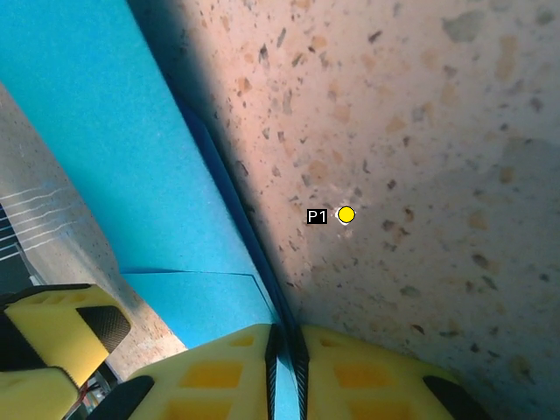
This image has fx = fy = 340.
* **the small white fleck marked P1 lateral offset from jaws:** right: 1.1 centimetres
